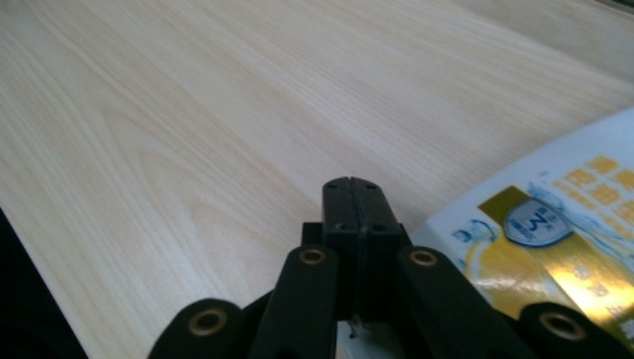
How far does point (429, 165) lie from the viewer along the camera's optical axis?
13.3 centimetres

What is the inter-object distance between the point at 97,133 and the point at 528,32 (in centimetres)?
21.7

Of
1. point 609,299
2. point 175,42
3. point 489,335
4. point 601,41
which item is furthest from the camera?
point 175,42

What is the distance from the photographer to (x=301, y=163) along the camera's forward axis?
0.143m

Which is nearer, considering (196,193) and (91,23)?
(196,193)

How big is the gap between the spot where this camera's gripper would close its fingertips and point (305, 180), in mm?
31

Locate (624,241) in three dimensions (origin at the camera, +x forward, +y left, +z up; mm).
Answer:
(111, -105, -21)

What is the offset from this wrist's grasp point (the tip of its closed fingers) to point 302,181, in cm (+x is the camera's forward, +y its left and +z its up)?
(2.7, 1.5, 0.5)

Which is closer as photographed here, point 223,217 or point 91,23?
point 223,217

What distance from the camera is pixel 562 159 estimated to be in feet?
0.407

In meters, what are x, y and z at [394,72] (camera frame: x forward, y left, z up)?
(0.152, -0.036, 0.050)

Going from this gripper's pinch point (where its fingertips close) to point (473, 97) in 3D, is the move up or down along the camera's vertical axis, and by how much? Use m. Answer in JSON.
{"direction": "up", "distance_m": 0.042}

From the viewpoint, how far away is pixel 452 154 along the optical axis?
0.133 metres

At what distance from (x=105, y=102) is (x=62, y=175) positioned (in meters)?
0.044

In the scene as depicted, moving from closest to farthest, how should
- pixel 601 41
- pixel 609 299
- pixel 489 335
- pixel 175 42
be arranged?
pixel 489 335 < pixel 609 299 < pixel 601 41 < pixel 175 42

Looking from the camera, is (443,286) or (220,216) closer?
(443,286)

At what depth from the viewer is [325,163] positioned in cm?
14.1

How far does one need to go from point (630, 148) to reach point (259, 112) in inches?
5.93

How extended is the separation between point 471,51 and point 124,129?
17.5 cm

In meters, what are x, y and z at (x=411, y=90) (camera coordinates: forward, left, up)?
(0.147, -0.043, 0.040)

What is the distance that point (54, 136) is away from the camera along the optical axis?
17.4 centimetres

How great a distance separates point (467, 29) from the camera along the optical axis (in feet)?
0.502

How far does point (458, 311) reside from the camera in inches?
2.12

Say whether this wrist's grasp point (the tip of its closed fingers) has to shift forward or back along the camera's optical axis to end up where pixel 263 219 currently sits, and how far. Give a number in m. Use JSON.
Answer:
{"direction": "forward", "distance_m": 0.024}

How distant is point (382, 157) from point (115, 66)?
0.161 metres

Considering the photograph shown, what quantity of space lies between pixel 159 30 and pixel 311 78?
10.3 cm

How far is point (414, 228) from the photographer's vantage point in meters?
0.125
